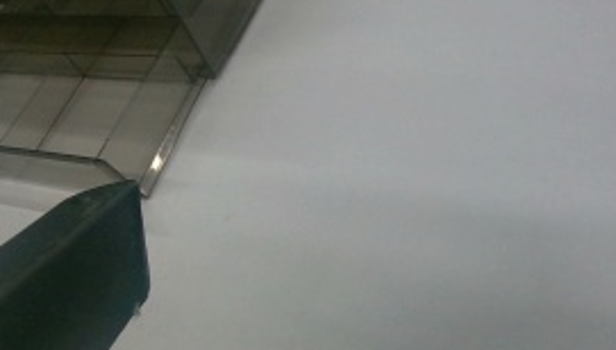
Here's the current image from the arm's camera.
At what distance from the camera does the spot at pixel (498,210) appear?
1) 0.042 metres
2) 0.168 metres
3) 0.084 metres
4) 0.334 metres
2) 0.168 metres
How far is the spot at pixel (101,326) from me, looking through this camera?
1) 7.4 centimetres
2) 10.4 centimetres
1) 7.4 centimetres
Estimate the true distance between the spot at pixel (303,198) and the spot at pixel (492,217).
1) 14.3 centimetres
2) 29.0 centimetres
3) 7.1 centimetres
3) 7.1 centimetres
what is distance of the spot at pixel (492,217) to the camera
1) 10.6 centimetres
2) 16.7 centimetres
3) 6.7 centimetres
2) 16.7 centimetres
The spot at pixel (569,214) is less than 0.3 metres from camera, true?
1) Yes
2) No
1) Yes
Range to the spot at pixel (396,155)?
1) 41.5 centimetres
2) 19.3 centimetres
2) 19.3 centimetres
